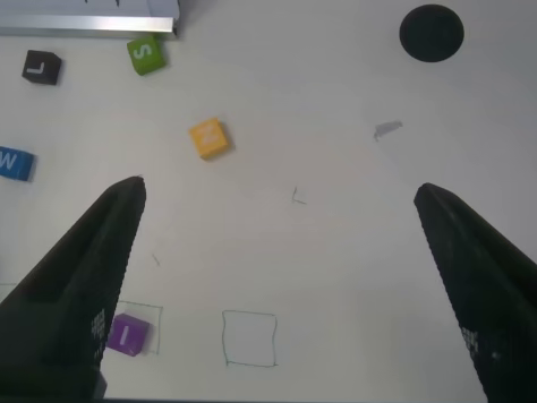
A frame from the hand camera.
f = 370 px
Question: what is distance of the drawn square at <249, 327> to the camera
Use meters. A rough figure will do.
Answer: 0.34 m

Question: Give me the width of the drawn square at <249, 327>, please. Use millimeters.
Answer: 47 mm

